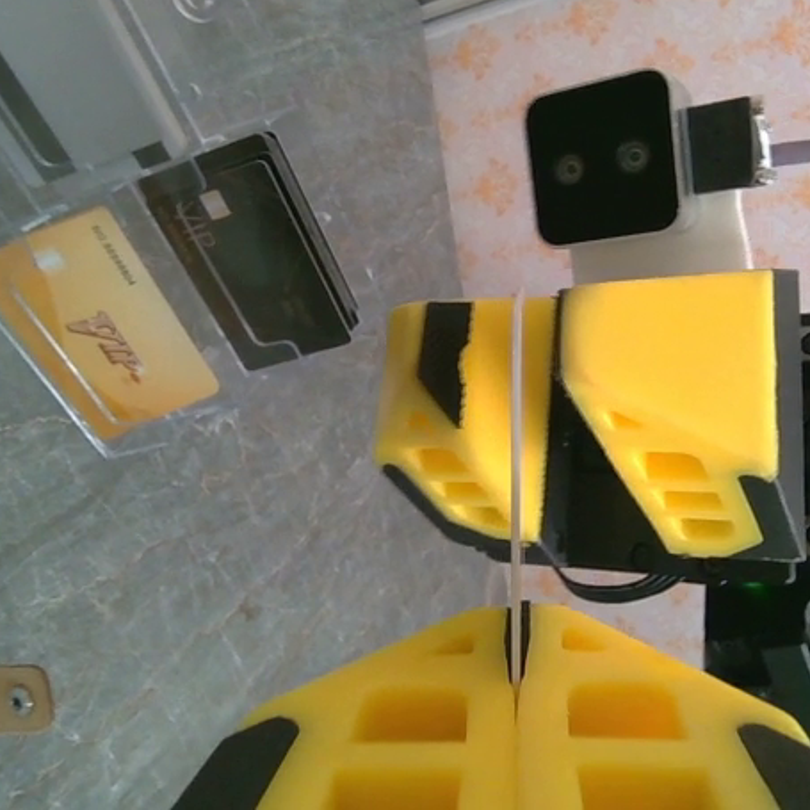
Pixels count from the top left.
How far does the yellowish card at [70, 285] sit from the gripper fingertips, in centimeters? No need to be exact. That's about 25 cm.
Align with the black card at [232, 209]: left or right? Left, no doubt.
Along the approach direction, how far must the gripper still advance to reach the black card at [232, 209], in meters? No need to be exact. Approx. 0.21 m.
